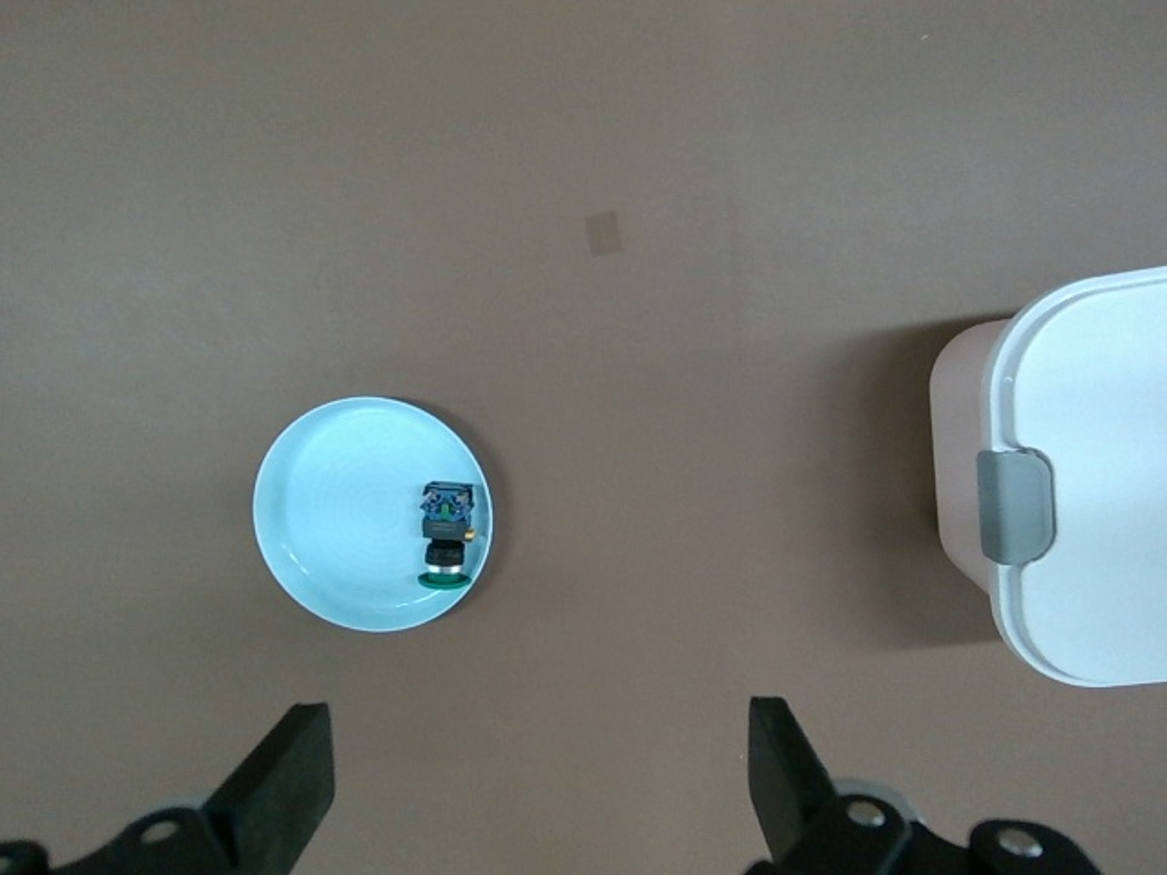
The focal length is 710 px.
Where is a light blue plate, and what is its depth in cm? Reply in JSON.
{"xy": [341, 478], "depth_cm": 54.9}
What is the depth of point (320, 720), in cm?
14.4
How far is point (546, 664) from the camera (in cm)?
57.3
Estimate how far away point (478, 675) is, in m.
0.576
